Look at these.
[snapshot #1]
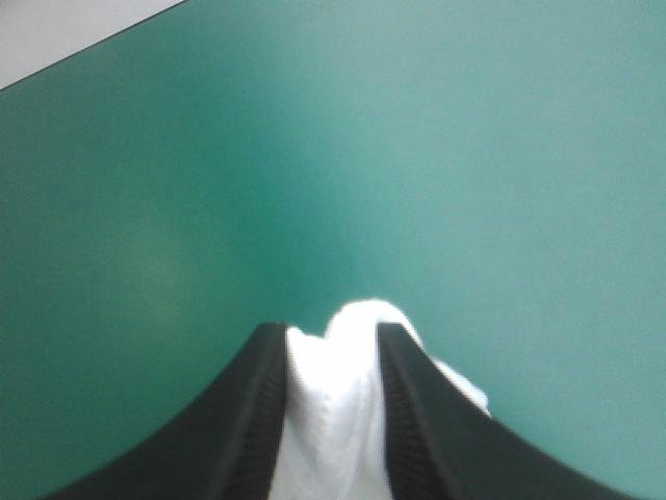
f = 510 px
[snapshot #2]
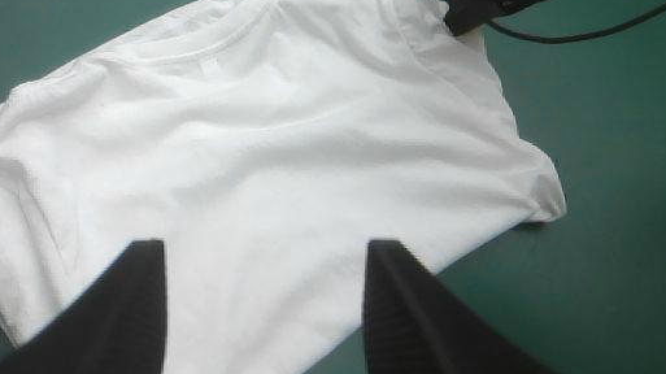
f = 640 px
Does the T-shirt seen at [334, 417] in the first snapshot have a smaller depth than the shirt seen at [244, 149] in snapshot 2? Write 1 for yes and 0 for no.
1

